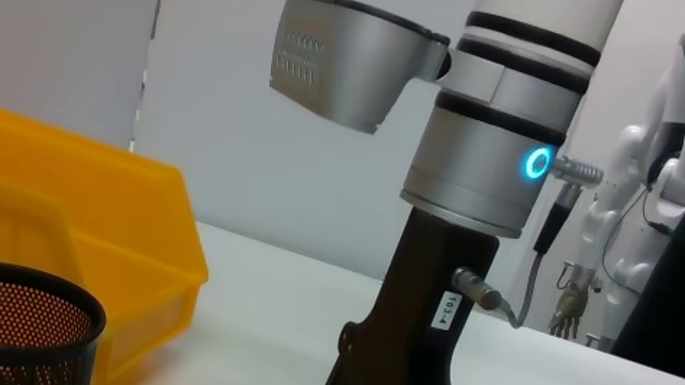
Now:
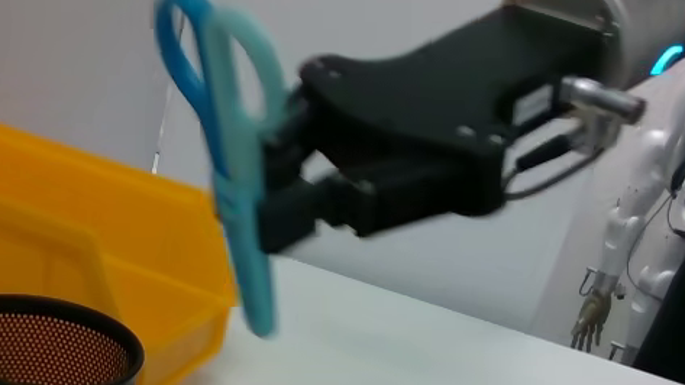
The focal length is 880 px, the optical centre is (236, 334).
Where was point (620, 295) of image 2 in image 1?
[597, 289]
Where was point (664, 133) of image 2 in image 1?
[641, 129]
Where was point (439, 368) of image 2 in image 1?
hidden
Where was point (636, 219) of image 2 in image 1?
[613, 213]
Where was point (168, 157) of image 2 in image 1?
[144, 140]
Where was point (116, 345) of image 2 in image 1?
[80, 311]
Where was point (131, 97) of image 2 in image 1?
[106, 79]
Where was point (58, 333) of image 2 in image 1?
[22, 299]
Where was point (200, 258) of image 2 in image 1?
[170, 234]
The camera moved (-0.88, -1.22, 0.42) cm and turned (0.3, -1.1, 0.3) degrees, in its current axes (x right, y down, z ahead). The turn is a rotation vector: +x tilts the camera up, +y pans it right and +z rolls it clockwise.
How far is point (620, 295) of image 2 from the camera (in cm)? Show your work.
Match in image 1: (597, 289)
Lens distortion: small
Without the rotation = (597, 289) rotated by (-0.3, 1.1, -0.3) degrees = (617, 291)
Disparity in y = 291 - 295 = -4 px, too small to triangulate
Estimated depth ≈ 235.2 cm
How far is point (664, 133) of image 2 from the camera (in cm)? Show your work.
Match in image 1: (641, 129)
Lens distortion: small
Without the rotation = (641, 129) rotated by (-0.3, 1.1, -0.3) degrees = (660, 130)
Disparity in x = 660 - 664 = -4 px, too small to triangulate
Estimated depth ≈ 216.0 cm
